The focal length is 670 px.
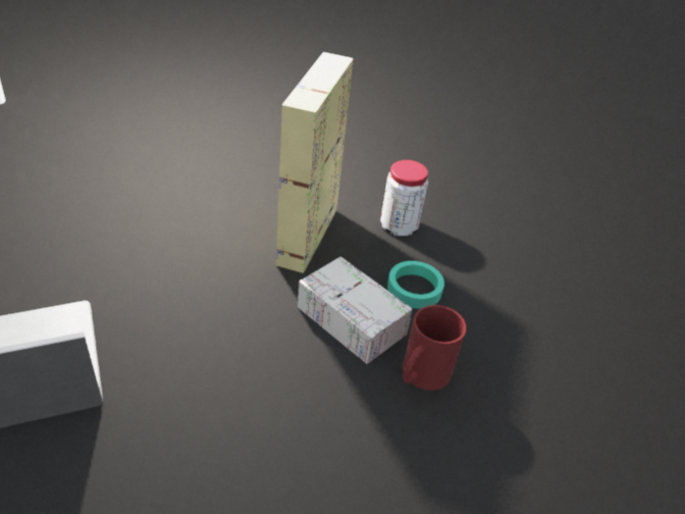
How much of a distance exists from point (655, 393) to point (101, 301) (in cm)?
90.3

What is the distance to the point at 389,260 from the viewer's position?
4.112ft

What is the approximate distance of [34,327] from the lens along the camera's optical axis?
40.74 inches

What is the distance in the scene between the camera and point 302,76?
69.89 inches

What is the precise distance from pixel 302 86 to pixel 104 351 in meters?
0.51

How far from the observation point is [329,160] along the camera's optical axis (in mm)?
1170

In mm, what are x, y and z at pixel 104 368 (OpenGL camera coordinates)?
(-360, -169, -1004)

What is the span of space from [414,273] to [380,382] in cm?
26.2

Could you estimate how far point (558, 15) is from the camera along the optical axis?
7.413 feet

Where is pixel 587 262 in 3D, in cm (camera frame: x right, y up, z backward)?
(46.6, -1.1, -130.2)

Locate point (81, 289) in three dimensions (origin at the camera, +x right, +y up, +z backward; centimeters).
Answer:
(-44.3, -5.4, -112.3)

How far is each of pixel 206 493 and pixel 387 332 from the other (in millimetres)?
362

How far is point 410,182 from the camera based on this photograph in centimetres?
122.3

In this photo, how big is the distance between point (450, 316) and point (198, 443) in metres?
0.41

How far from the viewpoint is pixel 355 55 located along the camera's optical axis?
1901mm

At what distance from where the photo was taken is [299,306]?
1135 millimetres

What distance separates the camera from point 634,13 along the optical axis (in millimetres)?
2332

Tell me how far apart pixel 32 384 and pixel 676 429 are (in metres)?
0.92
